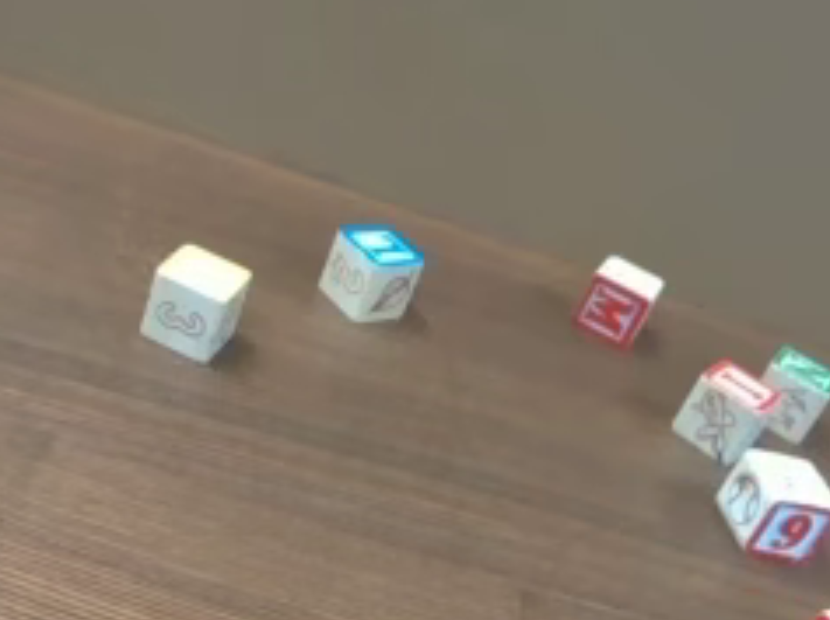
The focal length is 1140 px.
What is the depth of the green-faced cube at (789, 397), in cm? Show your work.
Real span: about 3.9 cm
Opposite edges: (769, 429), (815, 359)
Span in pixels = sqrt((815 - 769)^2 + (429 - 359)^2) = 84 px
Distance = focal length * real span / span in pixels = 1140 * 3.9 / 84 = 52.9 cm
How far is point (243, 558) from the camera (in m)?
0.356
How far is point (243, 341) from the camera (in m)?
0.461
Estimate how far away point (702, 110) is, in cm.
58.1
